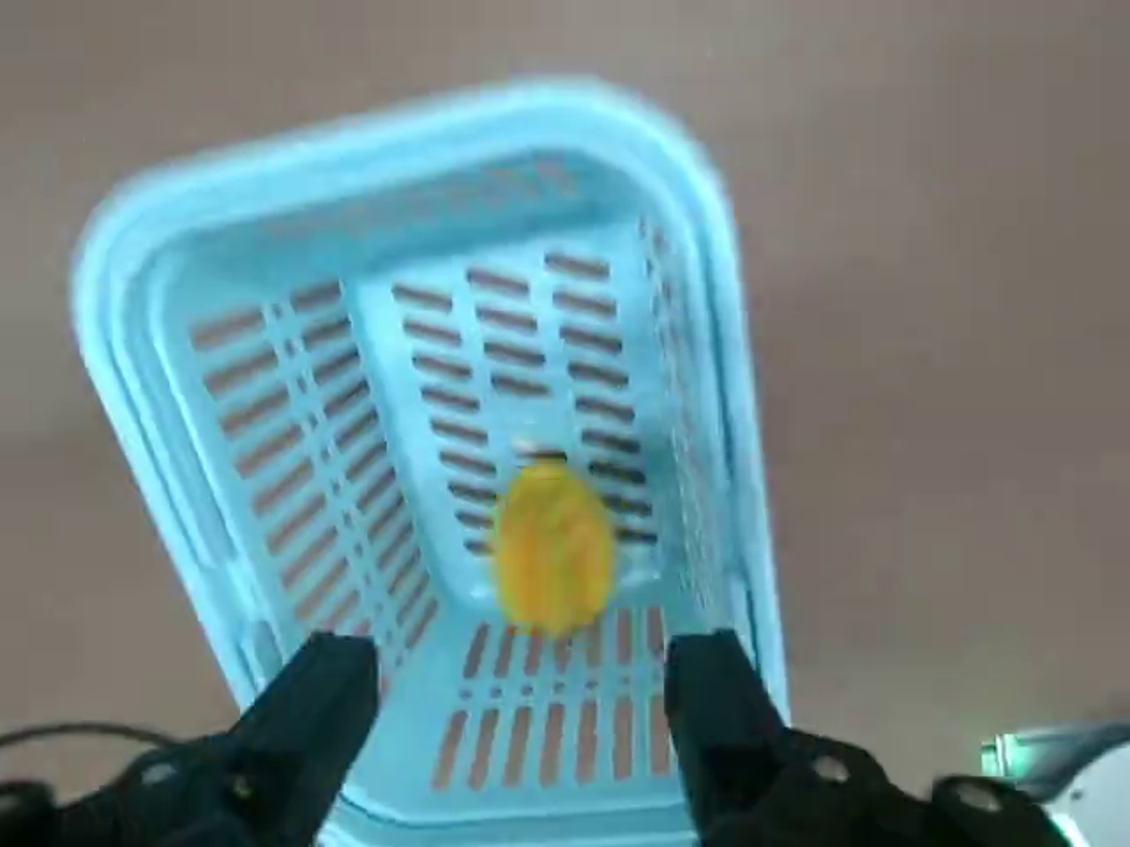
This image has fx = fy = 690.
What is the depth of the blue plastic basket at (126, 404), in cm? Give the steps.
Actual span ≈ 23.5 cm
Opposite edges: (152, 517), (762, 446)
Apparent span = √((762 − 152)² + (517 − 446)²) = 614 px
Distance = focal length × actual span / apparent span = 690 × 23.5 / 614 = 26.4 cm
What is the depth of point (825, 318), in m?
0.391
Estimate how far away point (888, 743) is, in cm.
49.3
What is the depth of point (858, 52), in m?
0.342
